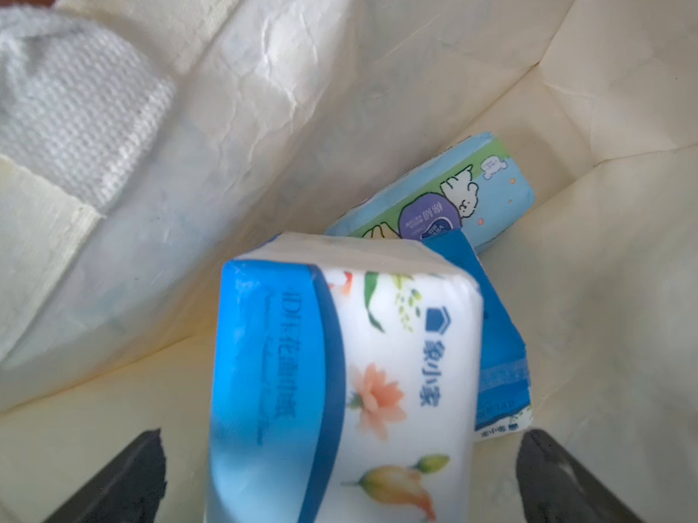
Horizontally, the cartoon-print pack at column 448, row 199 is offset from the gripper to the right.
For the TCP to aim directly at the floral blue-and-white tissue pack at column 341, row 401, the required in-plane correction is 0.001 meters left and 0.015 meters up.
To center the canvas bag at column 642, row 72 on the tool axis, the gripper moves 0.189 meters right and 0.062 meters up.
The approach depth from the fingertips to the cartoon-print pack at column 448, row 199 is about 0.189 meters.
